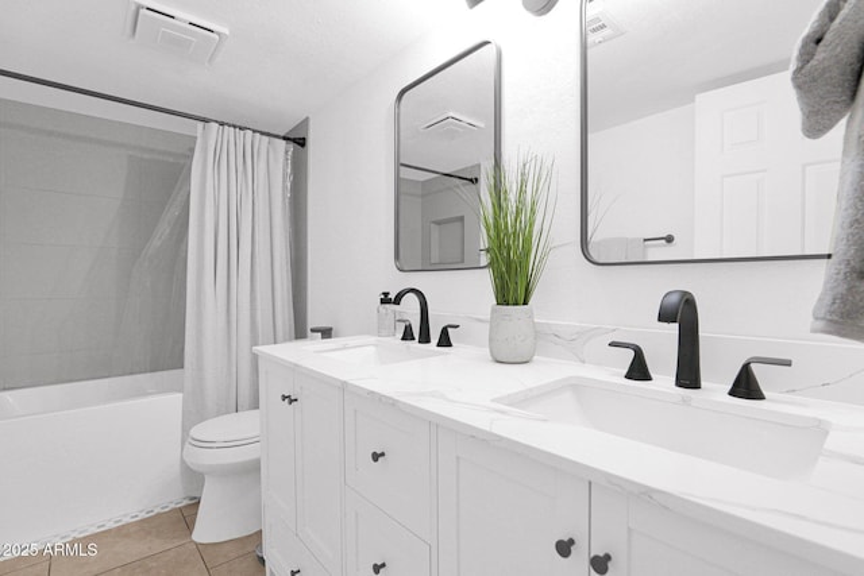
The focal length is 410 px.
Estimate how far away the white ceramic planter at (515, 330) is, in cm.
114.6
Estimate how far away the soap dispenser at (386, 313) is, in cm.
171.9
